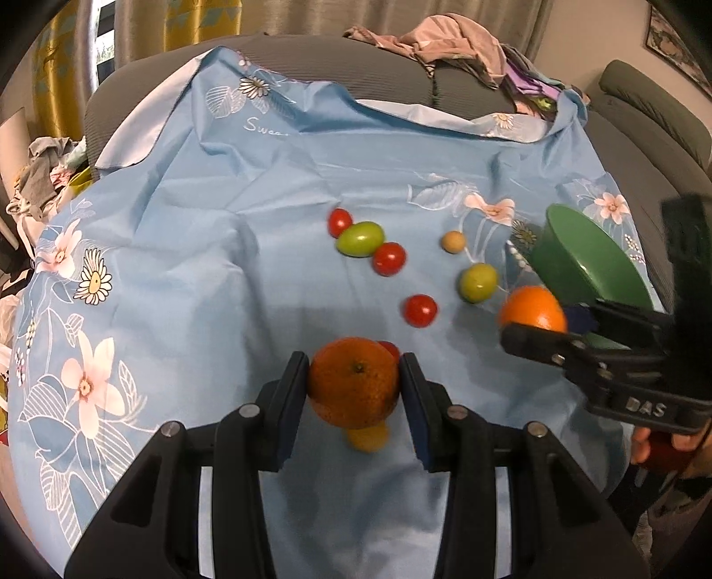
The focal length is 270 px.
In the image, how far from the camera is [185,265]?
18.7 centimetres

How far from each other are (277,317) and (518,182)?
535 mm

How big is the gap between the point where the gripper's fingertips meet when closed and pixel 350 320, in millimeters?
87

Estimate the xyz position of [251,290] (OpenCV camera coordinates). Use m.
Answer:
(-0.080, 0.000, 0.195)

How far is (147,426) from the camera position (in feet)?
0.433

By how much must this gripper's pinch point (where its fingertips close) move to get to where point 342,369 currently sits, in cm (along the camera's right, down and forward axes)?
(-0.5, -0.4, -2.8)

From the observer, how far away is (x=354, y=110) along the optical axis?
0.444 meters

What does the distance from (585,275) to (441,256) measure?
0.510 ft

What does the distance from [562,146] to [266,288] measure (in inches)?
33.17

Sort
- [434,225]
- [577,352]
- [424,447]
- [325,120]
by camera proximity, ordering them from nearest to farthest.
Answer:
1. [424,447]
2. [577,352]
3. [434,225]
4. [325,120]

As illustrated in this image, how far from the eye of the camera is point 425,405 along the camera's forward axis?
8.0cm

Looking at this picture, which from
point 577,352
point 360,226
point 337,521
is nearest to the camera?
point 577,352

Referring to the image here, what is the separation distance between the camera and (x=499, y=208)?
1.074 feet

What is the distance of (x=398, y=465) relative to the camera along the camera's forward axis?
0.495 feet

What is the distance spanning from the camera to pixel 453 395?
18.8cm

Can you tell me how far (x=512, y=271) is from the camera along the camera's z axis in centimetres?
26.0

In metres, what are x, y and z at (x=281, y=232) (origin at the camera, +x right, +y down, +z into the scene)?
(-0.074, -0.058, 0.256)

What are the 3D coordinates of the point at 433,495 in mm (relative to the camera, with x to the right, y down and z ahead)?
(50, 132, 135)

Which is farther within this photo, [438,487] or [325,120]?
[325,120]

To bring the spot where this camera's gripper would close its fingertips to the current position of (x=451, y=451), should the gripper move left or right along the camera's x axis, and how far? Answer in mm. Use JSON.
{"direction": "right", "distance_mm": 27}

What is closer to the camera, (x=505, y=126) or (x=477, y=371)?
(x=477, y=371)

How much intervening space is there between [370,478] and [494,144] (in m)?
0.692

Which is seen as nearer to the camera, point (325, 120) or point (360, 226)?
point (360, 226)

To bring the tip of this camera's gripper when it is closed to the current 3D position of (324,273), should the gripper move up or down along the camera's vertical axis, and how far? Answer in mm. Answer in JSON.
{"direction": "up", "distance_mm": 50}

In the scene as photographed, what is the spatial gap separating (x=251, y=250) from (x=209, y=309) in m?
0.075

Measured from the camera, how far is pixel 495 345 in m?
0.222

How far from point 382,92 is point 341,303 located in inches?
18.86
